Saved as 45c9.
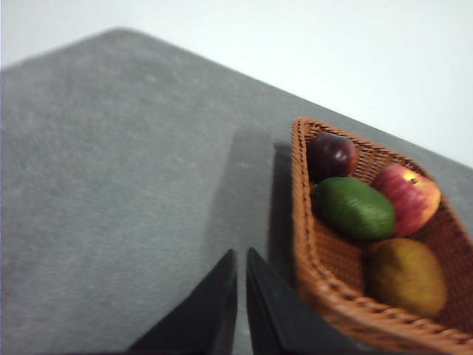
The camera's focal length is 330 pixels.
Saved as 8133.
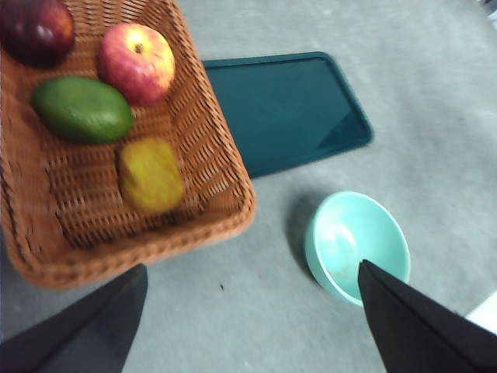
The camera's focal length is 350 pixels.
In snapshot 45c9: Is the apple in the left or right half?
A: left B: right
B
